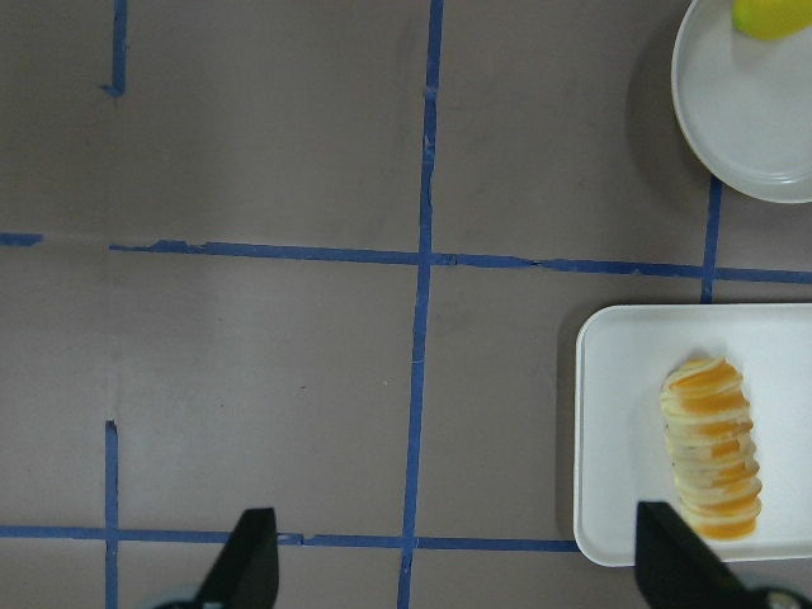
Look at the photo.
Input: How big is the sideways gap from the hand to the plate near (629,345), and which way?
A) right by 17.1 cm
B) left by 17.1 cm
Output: A
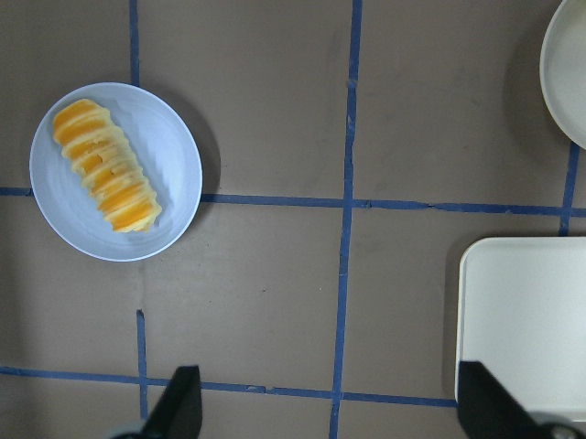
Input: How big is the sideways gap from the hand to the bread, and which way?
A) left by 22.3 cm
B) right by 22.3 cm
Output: A
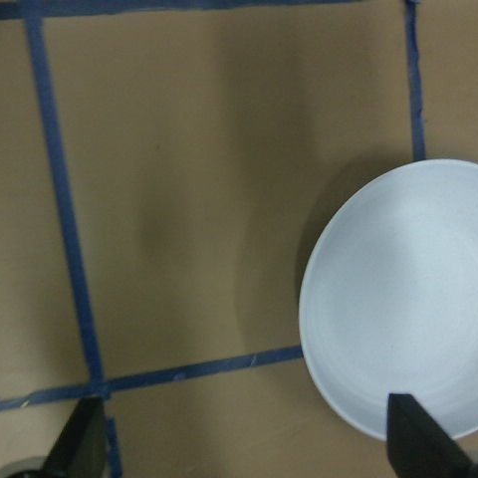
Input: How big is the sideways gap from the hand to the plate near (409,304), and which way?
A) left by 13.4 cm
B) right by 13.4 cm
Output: B
